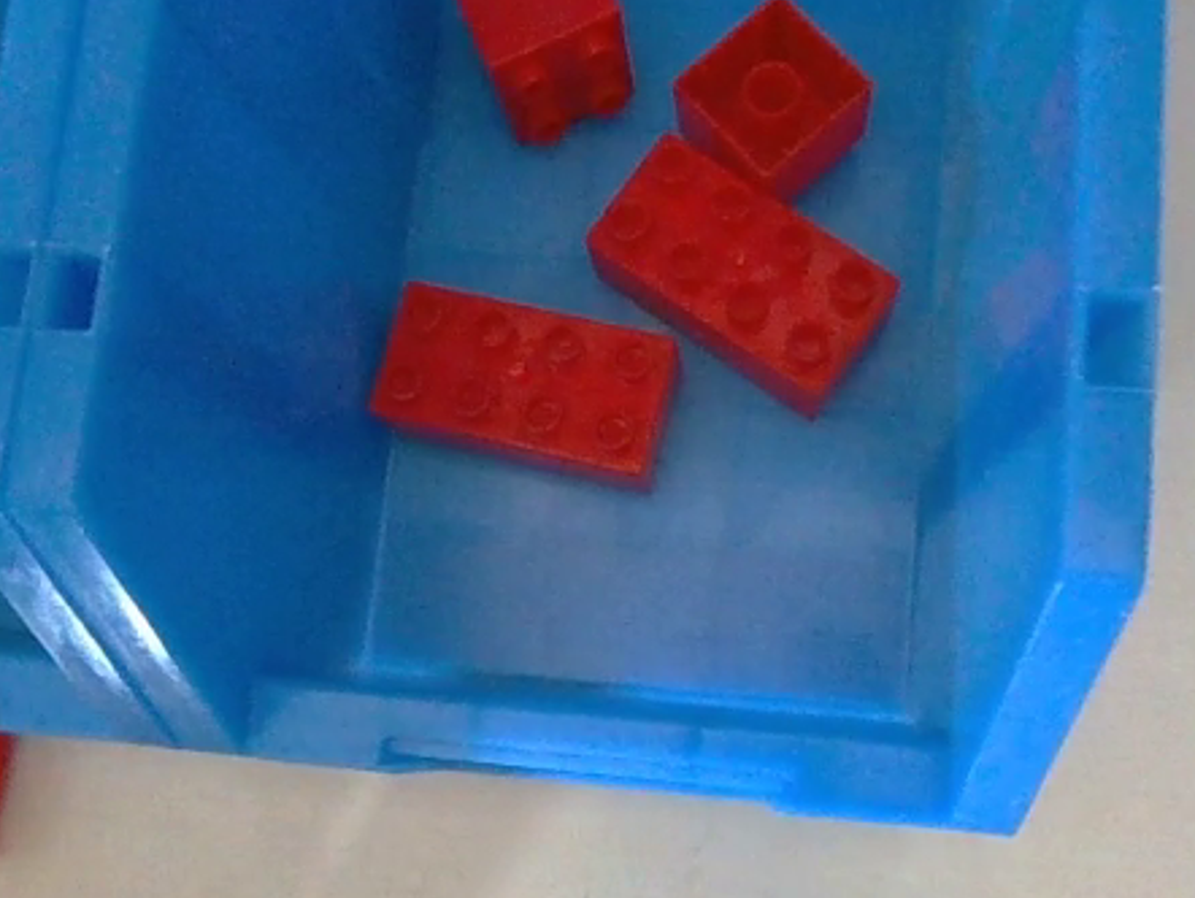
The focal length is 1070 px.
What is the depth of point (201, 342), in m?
0.170
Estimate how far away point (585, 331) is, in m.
0.231
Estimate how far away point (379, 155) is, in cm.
23.5
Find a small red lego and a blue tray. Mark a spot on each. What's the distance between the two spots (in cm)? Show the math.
Small red lego: at (690, 242), depth ≈ 23.1 cm
Blue tray: at (852, 612), depth ≈ 23.9 cm
Difference across the image ≈ 8.9 cm
Depth difference = 23.9 − 23.1 = 0.8 cm
Distance = √(difference across the image² + depth difference²) = √(8.9² + 0.8²) = 8.9 cm
